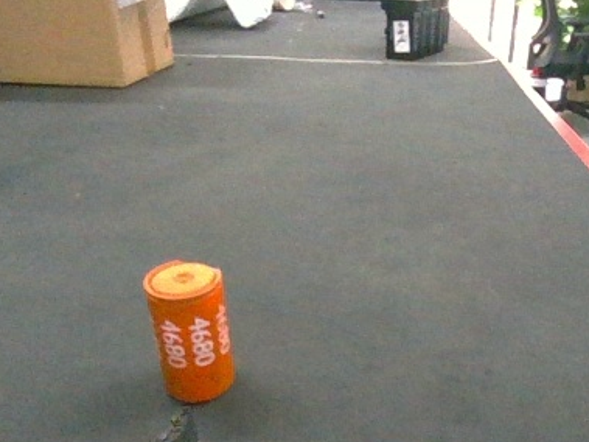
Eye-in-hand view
Question: Find the depth of the orange cap. Use inches. A rough figure will do. Format: JSON
Answer: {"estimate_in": 14}

Question: What is the length of the orange cap at its widest or tallest, whichever is longer (inches)? A rough figure will do. Format: JSON
Answer: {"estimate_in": 3}

